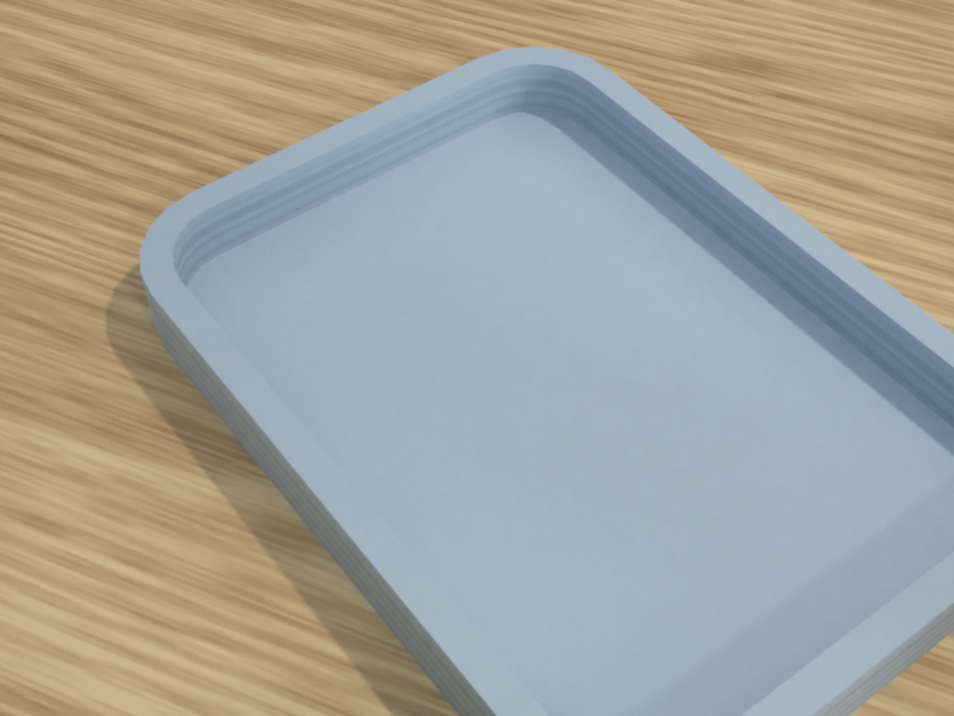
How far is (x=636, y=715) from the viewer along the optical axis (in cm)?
25.7

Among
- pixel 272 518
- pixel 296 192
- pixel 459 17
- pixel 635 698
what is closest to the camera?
pixel 635 698

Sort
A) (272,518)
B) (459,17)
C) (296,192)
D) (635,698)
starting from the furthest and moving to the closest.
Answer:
(459,17), (296,192), (272,518), (635,698)

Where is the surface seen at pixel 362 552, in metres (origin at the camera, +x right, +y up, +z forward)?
(-0.022, -0.037, 0.262)

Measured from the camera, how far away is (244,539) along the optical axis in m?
0.285

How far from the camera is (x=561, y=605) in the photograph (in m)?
0.272

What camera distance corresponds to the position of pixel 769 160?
1.186 feet

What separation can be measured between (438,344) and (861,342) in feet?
0.315

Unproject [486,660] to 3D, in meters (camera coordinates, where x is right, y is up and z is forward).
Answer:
(0.002, -0.054, 0.247)

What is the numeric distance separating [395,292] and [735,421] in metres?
0.085

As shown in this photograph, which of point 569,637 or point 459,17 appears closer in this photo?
point 569,637

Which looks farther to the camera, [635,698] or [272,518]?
[272,518]

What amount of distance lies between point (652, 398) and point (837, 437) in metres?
0.041

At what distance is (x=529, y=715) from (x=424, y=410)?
0.084 meters

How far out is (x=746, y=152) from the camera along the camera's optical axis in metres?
0.363

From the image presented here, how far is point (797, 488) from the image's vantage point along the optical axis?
0.952 feet

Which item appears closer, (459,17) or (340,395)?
(340,395)

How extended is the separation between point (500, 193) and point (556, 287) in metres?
0.035

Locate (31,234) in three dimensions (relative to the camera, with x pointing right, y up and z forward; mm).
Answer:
(-111, 31, 343)

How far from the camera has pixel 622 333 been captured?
0.318 metres

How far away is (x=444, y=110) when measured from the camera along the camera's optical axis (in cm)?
35.2

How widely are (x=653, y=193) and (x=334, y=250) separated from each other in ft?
0.268

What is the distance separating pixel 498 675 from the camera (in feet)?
0.804
